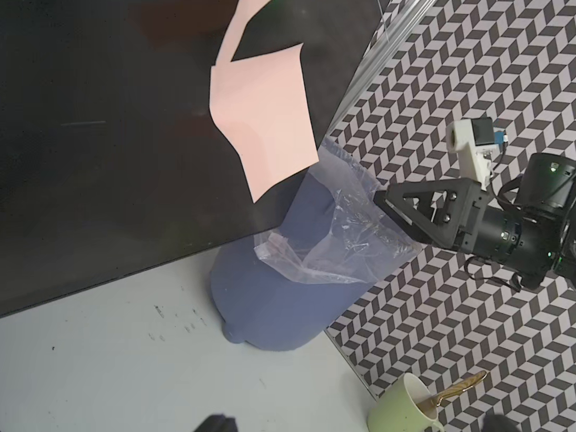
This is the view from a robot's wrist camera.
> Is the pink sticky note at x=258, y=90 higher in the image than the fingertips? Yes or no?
Yes.
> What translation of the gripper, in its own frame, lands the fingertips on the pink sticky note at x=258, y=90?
Left: 4.5 cm, up: 5.6 cm, forward: 16.0 cm.
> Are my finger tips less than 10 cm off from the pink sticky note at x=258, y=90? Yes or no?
No.
